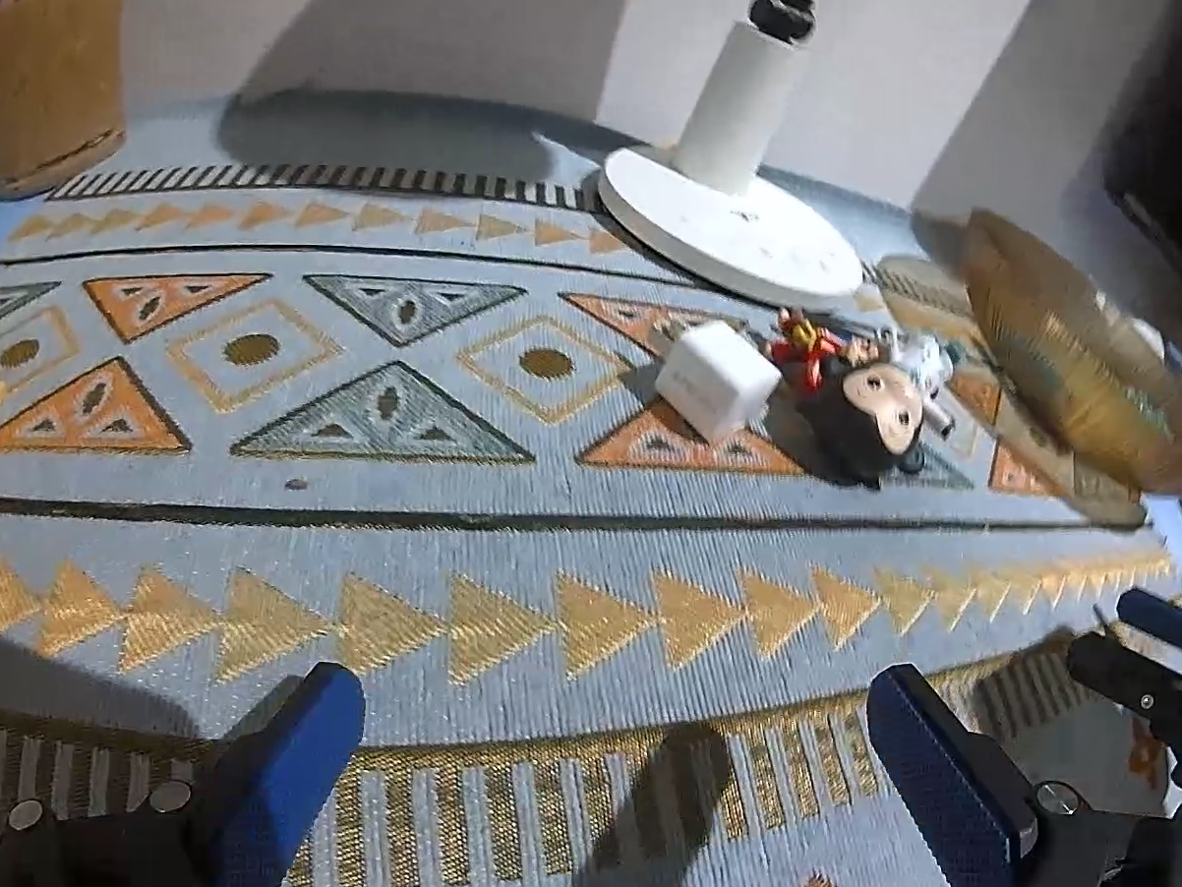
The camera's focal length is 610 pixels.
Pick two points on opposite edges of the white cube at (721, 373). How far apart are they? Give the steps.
True size ≈ 3.5 cm
Opposite edges: (679, 416), (753, 343)
Apparent size = √((753 − 679)² + (416 − 343)²) = 104 px
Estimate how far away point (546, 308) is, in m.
0.22
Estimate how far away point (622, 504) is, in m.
0.17
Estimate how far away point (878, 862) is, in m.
0.12
